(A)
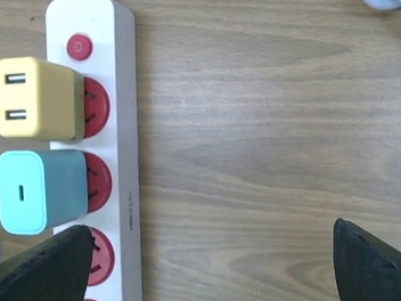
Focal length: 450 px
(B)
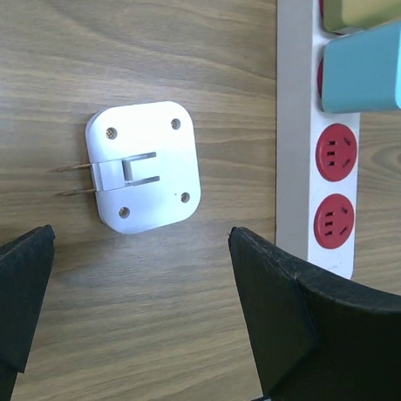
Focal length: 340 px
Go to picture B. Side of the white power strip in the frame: right.
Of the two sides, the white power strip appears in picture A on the left.
